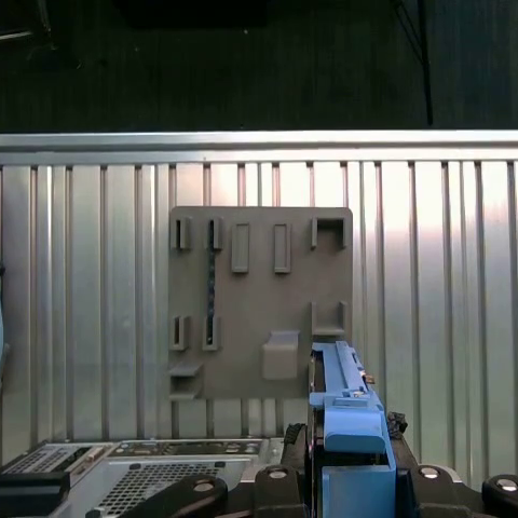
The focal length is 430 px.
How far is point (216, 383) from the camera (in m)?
0.478
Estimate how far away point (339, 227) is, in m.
0.483
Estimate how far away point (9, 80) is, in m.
1.299
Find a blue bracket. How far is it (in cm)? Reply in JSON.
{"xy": [355, 426], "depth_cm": 12.0}
